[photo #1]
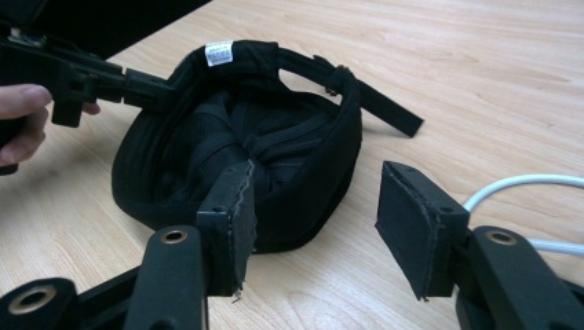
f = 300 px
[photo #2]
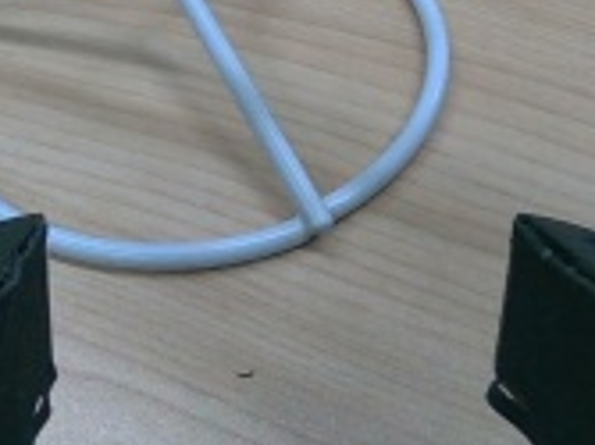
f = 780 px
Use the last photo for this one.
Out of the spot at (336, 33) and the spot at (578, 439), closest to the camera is the spot at (578, 439).
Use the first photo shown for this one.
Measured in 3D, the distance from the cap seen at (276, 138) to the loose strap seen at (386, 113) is 9.0 centimeters.
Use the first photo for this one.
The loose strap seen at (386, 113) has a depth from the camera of 23.5 centimeters.
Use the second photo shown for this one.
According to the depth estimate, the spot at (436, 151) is 18.4 centimeters from the camera.
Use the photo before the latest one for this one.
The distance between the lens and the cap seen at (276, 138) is 24.9 centimeters.
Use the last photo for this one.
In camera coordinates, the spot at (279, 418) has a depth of 14.5 centimeters.
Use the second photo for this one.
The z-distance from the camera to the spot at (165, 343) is 15.2 centimeters.
